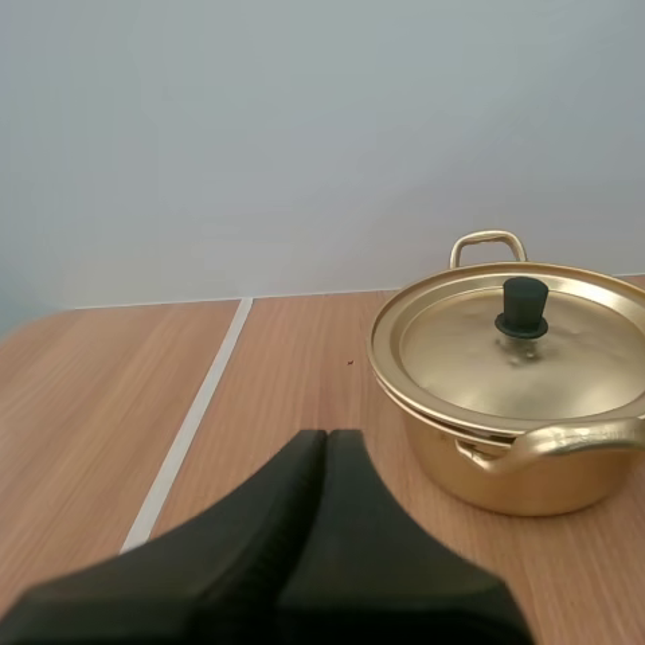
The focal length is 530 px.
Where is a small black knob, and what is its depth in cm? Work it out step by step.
Pixel: (520, 321)
Edge pixels: (521, 277), (521, 337)
Apparent size = 337 − 277 = 60 px
True size ≈ 3.2 cm
Depth = focal length × true size / apparent size = 530 × 3.2 / 60 = 28.3 cm
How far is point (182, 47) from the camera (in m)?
0.39
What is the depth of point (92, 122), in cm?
42.2
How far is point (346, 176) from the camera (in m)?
0.45
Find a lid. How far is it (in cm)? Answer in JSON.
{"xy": [503, 348], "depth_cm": 26.5}
